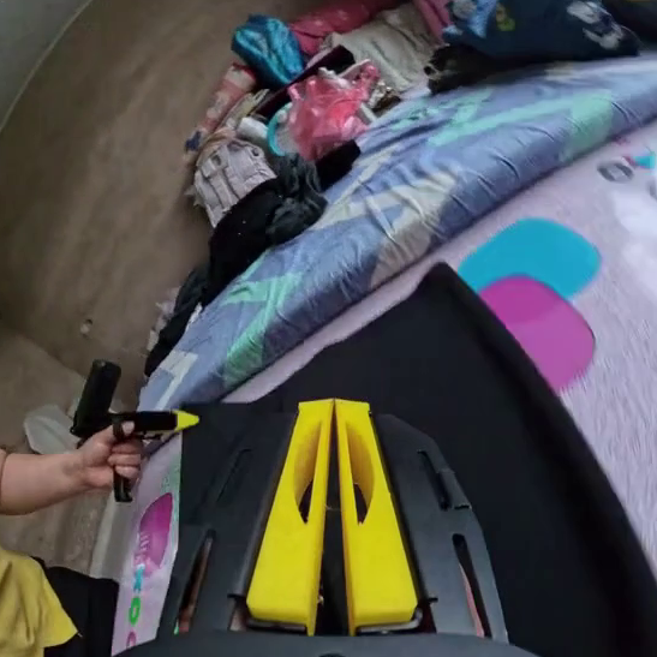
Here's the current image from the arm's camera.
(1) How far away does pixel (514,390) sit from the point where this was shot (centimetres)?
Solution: 23.4 centimetres
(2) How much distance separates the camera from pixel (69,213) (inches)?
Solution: 91.5 inches
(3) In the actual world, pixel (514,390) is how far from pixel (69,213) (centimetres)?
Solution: 327.9 centimetres
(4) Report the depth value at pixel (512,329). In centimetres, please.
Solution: 27.6 centimetres
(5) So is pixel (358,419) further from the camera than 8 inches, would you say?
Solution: No
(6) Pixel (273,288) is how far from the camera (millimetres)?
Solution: 576 millimetres
